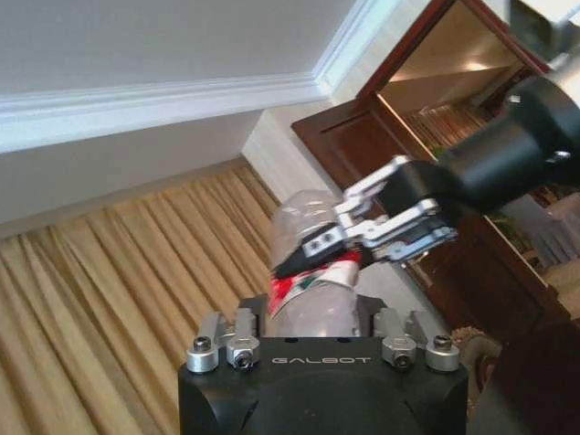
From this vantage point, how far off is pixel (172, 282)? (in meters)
2.319 m

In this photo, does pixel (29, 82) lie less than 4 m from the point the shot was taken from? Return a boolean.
true

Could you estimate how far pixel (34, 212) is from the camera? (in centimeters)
185.6 cm

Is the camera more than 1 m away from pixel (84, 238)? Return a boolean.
true

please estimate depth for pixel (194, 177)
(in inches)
111.1 in

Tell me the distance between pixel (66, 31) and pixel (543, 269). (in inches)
153.0 in

